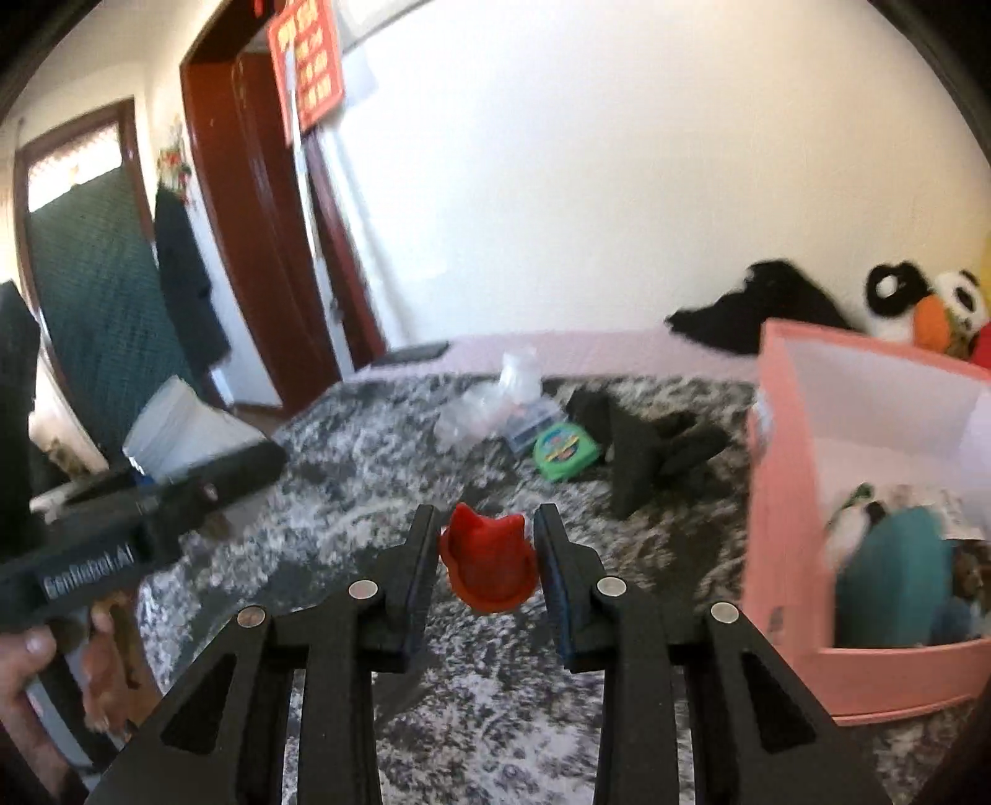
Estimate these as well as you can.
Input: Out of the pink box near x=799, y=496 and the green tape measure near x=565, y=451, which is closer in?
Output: That's the pink box.
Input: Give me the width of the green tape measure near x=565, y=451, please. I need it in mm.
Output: roughly 60 mm
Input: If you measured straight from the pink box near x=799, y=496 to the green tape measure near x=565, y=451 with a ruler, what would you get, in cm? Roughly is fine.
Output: Estimated: 23 cm.
